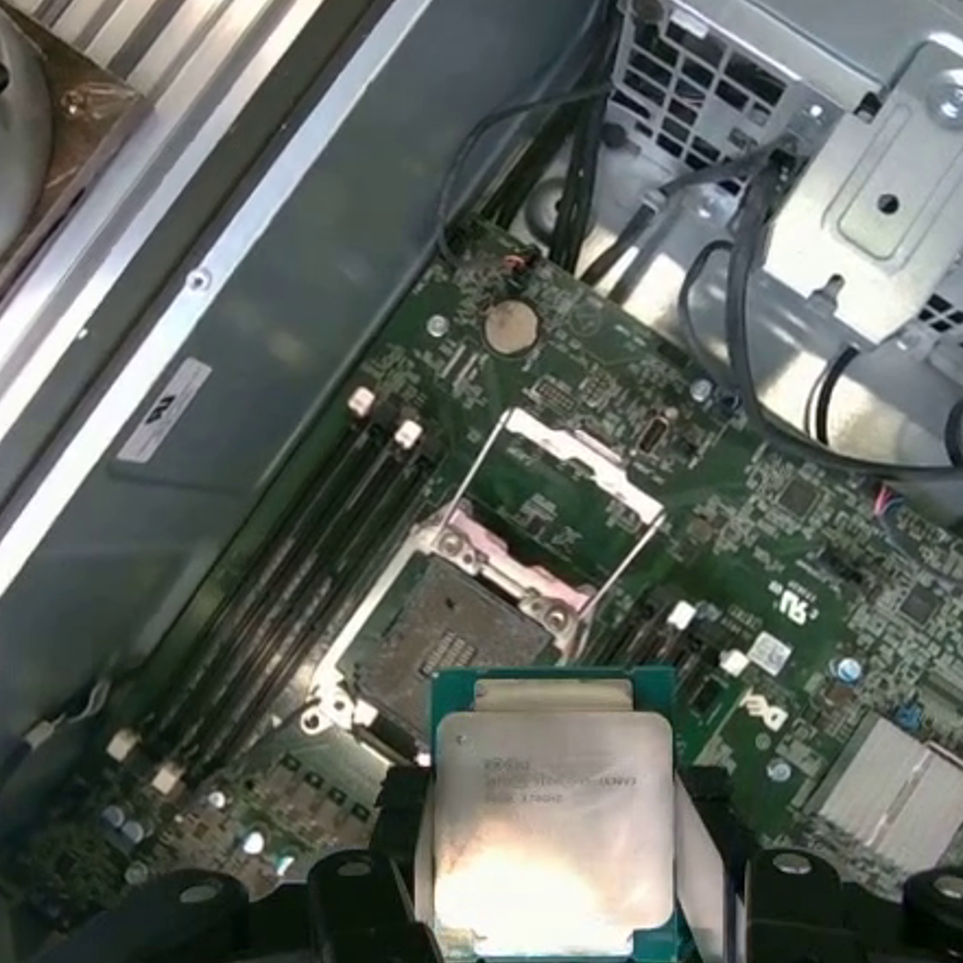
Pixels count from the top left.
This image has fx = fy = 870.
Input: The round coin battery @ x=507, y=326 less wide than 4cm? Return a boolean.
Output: True
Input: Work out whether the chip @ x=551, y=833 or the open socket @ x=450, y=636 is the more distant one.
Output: The open socket.
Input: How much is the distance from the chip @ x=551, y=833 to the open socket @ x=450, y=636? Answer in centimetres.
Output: Approximately 16.4cm.
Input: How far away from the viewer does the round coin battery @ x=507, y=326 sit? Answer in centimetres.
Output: Approximately 32.0cm.
